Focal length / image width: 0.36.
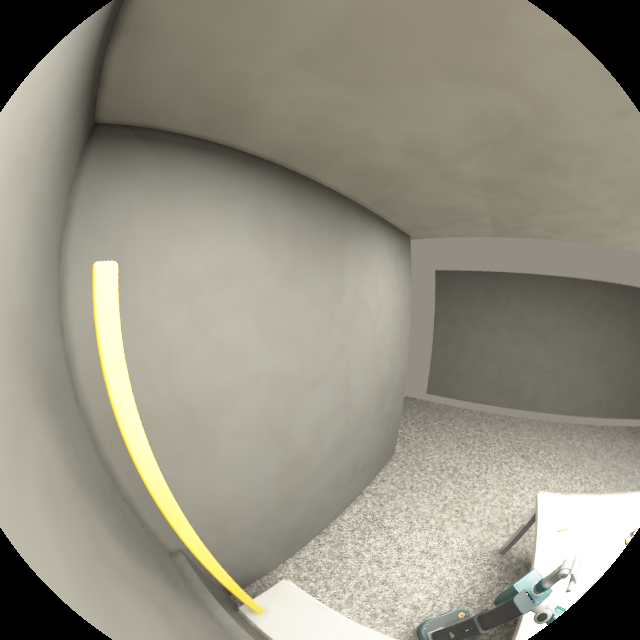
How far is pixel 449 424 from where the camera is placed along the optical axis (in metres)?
3.41

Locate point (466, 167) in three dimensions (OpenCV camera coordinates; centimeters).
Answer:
(75.3, -78.4, 82.8)

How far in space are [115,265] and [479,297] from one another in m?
5.04

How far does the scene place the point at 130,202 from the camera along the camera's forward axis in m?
0.52

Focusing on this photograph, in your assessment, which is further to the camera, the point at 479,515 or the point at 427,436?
the point at 427,436

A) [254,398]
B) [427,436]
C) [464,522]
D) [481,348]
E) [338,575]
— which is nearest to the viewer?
[254,398]

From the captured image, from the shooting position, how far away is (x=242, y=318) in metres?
0.94

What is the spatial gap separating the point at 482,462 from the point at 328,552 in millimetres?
2429

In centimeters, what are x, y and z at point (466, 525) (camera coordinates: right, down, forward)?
(154.5, 216.7, 136.0)

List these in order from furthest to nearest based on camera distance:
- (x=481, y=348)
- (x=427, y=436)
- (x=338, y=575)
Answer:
(x=481, y=348) → (x=427, y=436) → (x=338, y=575)

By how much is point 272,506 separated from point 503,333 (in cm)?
473.8

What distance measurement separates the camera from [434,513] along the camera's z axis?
1665 mm

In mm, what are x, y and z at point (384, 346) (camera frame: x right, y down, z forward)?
(599, 246, 2069)

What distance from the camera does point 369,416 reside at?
1.99m

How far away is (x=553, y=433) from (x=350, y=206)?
4950mm

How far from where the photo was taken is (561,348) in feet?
8.76

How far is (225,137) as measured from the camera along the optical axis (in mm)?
687

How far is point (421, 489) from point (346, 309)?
2456 millimetres

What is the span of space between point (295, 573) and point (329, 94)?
9.907 feet

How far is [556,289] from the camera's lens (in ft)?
8.82

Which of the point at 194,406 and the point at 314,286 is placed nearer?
the point at 194,406

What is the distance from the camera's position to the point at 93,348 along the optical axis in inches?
18.93
